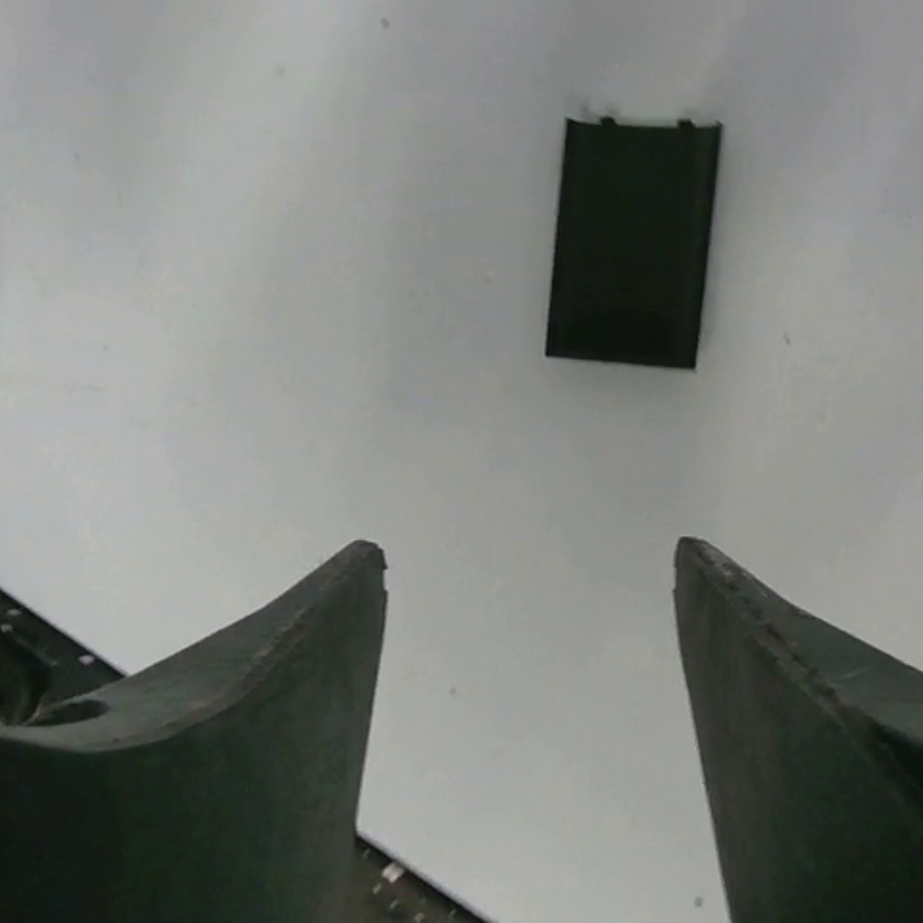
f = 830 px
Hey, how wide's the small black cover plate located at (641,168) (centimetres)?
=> 3.8 centimetres
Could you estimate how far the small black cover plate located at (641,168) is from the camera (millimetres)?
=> 212 millimetres
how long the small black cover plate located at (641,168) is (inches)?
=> 2.4 inches
